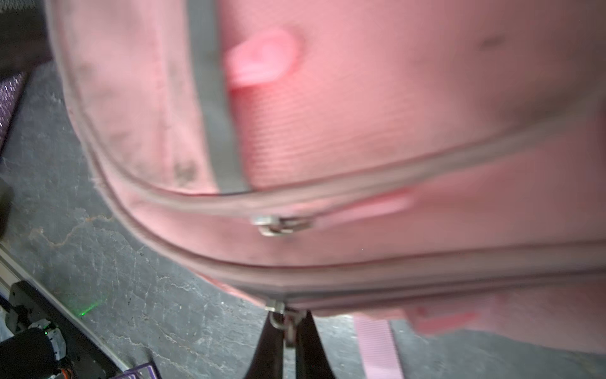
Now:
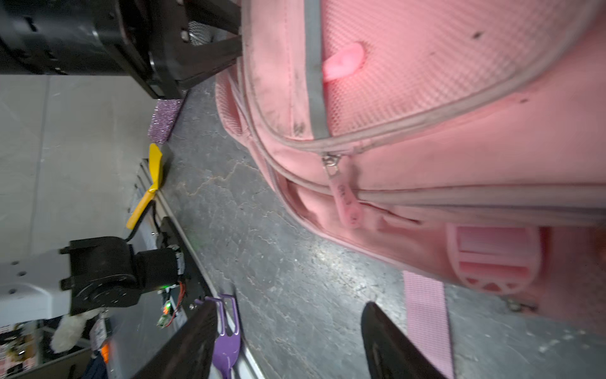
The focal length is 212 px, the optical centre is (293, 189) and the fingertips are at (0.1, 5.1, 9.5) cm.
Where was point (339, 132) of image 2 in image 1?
[266, 182]
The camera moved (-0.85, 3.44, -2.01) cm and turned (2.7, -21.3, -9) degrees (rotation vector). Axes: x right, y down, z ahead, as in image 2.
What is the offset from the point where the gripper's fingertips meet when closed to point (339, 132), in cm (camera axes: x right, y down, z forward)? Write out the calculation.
Match in image 1: (266, 182)
Lens distortion: small
Without the rotation = (266, 182) rotated by (-2.7, 21.3, 9) degrees = (346, 194)
Parallax in y = 194 − 132 = 62 px
Pixels from centre = 194 − 189 = 5 px
Depth = (focal length × move down − pixels from centre × move ahead) ÷ parallax = (212 × 3.44 − 5 × (-2.01)) ÷ 62 = (729.28 − (-10.05)) ÷ 62 = 739.33 ÷ 62 = 11.9 cm
Right of the camera ≈ 2.6 cm
Down from the camera ≈ -3.0 cm
Offset = (right, down, depth) − fingertips = (2.6, -3.0, 11.9) − (0.1, 5.1, 9.5) = (2.5, -8.1, 2.4) cm
Would closing now pinch that exact spot? no
